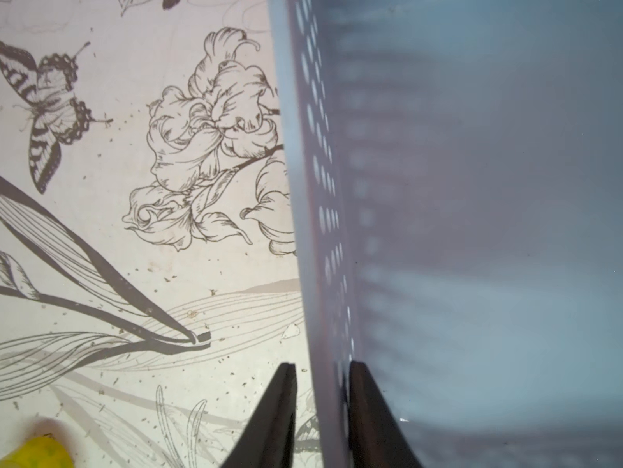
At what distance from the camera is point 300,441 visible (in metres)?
0.158

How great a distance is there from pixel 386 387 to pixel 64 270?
0.215 m

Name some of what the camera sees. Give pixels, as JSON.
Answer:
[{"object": "box wall", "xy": [318, 162]}]

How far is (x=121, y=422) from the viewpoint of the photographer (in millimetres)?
175

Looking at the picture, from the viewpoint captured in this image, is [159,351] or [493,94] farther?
[159,351]

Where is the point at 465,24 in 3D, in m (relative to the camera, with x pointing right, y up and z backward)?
(0.084, 0.106, -0.138)

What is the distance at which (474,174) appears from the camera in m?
0.140

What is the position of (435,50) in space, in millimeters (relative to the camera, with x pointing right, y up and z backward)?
(69, 94, -141)

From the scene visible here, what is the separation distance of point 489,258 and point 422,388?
0.077m

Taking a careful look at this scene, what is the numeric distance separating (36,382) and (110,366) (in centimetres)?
5.6

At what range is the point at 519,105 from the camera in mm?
135

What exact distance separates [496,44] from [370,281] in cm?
13.8

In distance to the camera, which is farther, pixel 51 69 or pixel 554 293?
pixel 51 69

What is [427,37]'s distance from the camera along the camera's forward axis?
14.1 cm

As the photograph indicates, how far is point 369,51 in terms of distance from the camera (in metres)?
0.146

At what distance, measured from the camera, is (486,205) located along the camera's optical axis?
13.9 cm

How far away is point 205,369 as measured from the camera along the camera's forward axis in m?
0.165

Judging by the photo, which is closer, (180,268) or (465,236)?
(465,236)
